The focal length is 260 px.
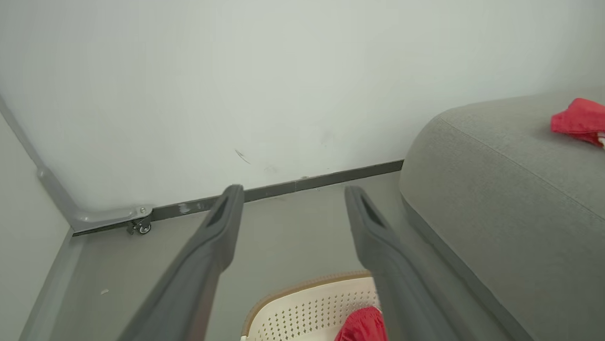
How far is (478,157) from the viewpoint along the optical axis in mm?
486

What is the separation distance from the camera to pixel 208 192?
824mm

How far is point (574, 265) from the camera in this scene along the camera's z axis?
34.6cm

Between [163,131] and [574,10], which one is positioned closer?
[163,131]

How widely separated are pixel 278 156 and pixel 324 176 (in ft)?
0.64

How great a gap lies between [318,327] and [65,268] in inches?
26.16

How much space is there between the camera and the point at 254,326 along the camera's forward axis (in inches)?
16.80

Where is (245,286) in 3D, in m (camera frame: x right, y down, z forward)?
(-0.138, 0.280, 0.636)

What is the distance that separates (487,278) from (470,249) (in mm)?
56

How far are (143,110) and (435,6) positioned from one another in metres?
0.81

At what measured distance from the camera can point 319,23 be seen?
2.040 ft

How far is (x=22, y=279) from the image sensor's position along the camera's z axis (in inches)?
19.59

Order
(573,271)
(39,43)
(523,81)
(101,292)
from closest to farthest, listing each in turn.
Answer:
(573,271) → (39,43) → (101,292) → (523,81)

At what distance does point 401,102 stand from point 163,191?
794 mm

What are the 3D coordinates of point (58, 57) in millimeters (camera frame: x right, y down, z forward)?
(-526, -242, 512)

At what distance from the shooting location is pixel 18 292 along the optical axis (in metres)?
0.48

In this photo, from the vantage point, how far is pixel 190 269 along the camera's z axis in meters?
0.07

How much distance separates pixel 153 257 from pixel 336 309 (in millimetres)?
507

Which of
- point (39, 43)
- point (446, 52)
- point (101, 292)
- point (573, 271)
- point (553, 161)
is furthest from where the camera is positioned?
point (446, 52)

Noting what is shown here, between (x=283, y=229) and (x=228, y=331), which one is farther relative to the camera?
(x=283, y=229)

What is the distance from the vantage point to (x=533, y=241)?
1.299 feet

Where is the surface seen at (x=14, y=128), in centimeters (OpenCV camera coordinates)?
(-65.6, -9.4, 54.1)

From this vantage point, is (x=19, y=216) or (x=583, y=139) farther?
(x=19, y=216)
